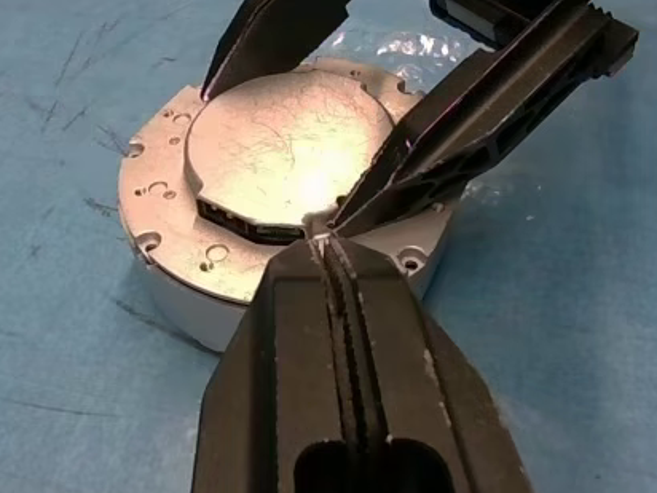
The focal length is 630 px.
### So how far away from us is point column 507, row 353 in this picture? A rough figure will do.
Somewhere near 17 centimetres.

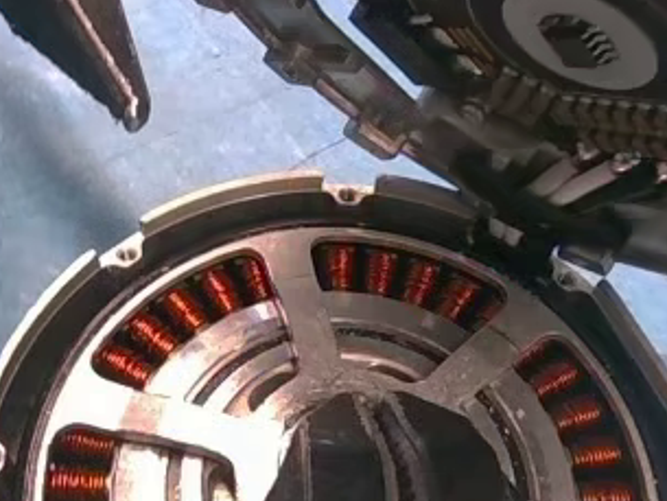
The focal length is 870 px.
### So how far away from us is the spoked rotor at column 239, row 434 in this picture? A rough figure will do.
Somewhere near 11 centimetres.

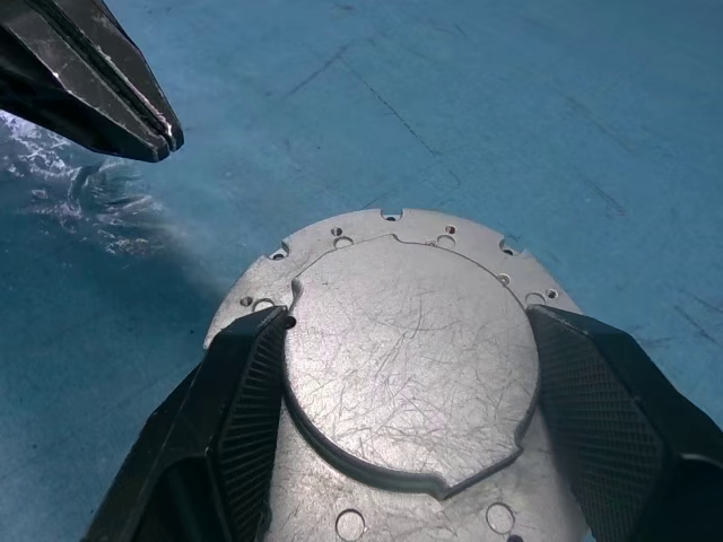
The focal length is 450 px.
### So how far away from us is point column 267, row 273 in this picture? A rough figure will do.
Somewhere near 11 centimetres.

